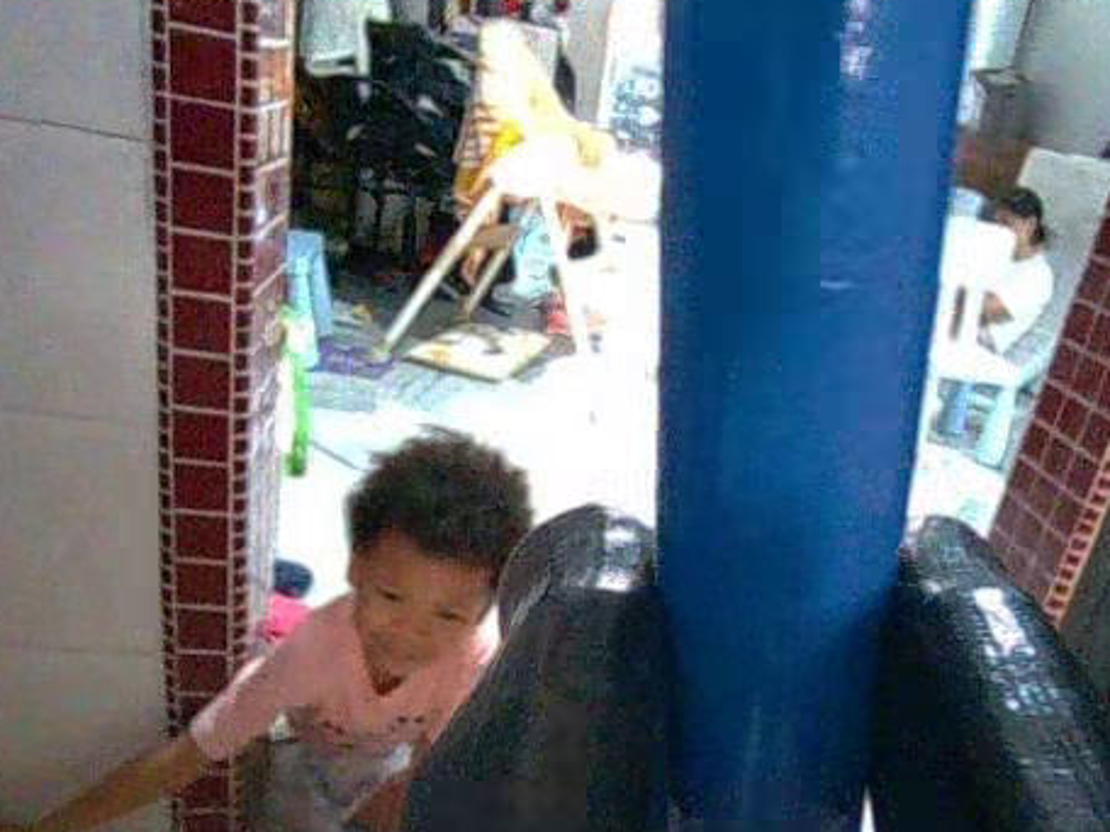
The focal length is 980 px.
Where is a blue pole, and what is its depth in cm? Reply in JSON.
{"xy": [814, 35], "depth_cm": 6.0}
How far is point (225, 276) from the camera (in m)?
0.758
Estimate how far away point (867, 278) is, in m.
0.066
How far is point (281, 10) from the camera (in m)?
0.753
